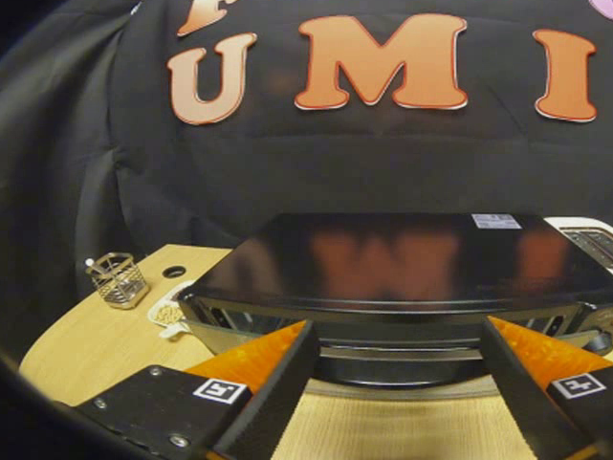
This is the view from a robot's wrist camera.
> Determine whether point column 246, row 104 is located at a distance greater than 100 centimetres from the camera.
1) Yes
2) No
2
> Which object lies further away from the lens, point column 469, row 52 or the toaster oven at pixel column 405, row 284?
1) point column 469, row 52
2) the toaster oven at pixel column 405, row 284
1
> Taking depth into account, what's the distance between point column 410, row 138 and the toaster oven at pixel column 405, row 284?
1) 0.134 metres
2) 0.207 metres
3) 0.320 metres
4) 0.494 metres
4
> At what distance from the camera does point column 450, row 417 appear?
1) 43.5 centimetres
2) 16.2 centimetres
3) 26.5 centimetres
3
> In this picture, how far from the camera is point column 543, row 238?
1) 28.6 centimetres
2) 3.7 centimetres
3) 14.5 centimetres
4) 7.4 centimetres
1
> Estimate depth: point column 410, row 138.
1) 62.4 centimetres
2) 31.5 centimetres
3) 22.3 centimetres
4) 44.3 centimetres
1
